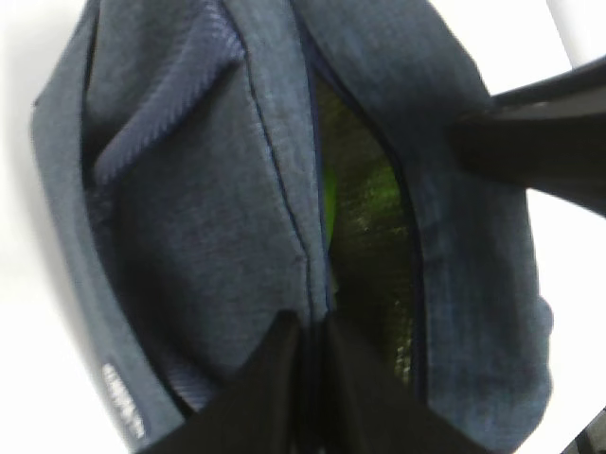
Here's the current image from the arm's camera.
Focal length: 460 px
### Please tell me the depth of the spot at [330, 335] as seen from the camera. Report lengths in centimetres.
10 centimetres

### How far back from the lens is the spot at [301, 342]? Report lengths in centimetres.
10 centimetres

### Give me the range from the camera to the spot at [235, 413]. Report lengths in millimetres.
71 millimetres

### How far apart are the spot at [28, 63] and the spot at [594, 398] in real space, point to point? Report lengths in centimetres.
56 centimetres

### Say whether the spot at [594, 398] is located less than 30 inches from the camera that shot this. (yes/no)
yes

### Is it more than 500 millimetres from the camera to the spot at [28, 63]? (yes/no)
no

